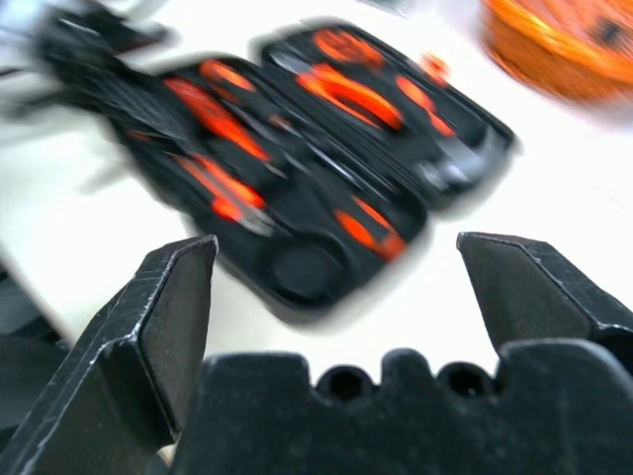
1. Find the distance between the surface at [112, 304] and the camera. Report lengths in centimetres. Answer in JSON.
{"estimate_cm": 6.7}
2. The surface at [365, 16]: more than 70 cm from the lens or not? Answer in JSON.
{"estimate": false}
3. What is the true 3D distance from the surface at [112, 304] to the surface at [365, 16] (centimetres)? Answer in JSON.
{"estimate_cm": 54.2}
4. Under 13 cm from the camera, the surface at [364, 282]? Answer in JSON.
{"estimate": false}
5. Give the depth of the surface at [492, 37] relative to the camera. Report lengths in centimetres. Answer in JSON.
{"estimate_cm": 43.4}
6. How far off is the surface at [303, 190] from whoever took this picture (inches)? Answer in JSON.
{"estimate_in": 10.9}
